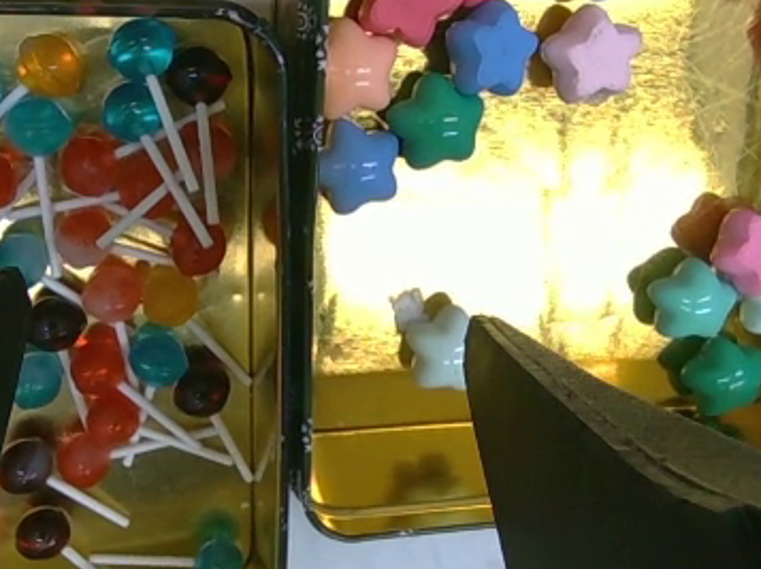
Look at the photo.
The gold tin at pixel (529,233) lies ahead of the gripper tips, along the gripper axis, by 6.5 centimeters.
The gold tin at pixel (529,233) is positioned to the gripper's right.
